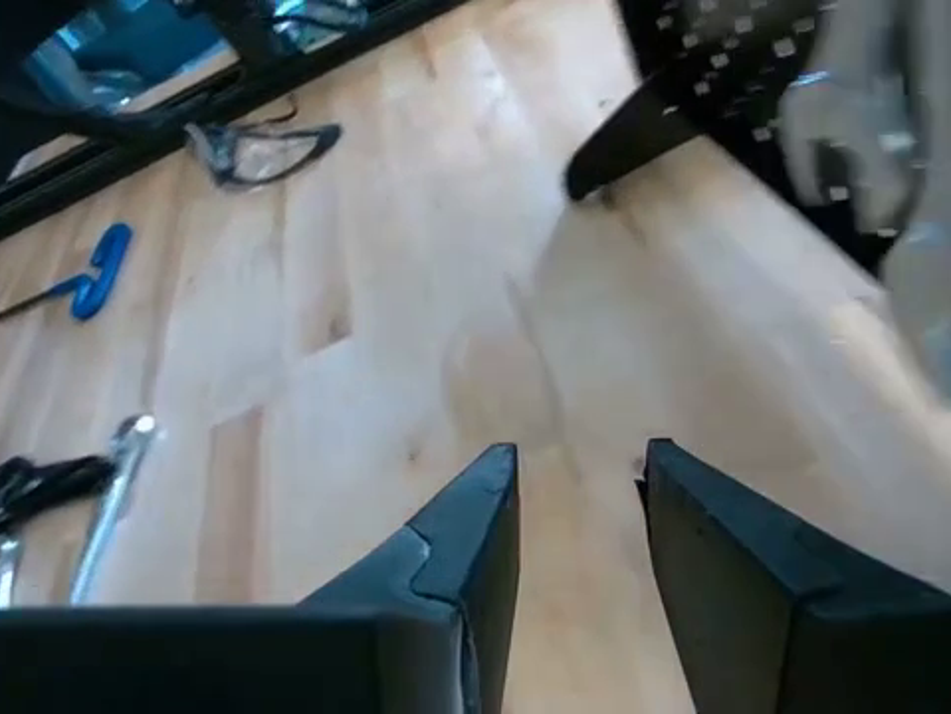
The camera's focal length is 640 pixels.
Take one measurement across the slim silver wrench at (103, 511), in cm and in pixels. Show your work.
Actual size ~ 9.5 cm
Endpoints: (69, 594), (142, 416)
Apparent size = sqrt((142 - 69)**2 + (594 - 416)**2) = 192 px
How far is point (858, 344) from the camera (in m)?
0.24
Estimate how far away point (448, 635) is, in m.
0.05
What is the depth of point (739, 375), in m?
0.25
